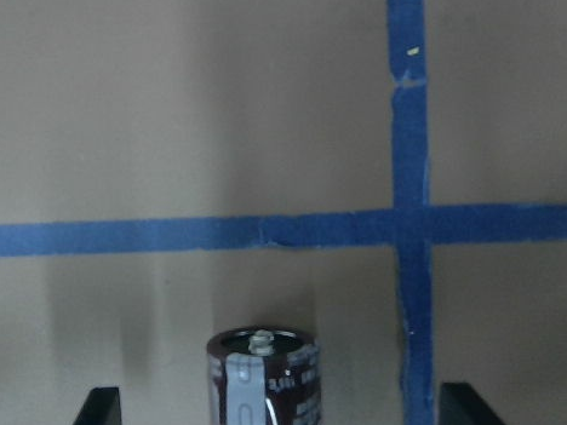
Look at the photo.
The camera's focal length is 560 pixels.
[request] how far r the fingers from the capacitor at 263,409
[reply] 3 centimetres.
